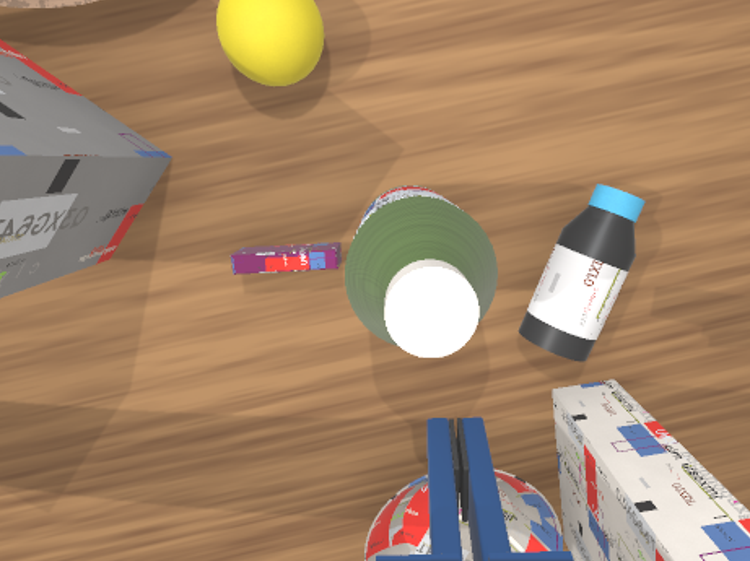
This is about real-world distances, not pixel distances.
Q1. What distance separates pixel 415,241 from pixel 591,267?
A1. 0.153 m

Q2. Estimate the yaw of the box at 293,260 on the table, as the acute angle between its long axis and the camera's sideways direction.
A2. 4°

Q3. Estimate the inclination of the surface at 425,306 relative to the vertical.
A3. 90°

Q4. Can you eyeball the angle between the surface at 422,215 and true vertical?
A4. 28°

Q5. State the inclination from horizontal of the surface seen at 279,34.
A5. 24°

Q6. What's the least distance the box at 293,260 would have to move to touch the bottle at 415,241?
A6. 0.012 m

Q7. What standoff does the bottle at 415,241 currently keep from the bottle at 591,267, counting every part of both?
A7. 0.053 m

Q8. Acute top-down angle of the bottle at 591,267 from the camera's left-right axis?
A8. 71°

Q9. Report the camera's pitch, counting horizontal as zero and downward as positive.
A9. 78°

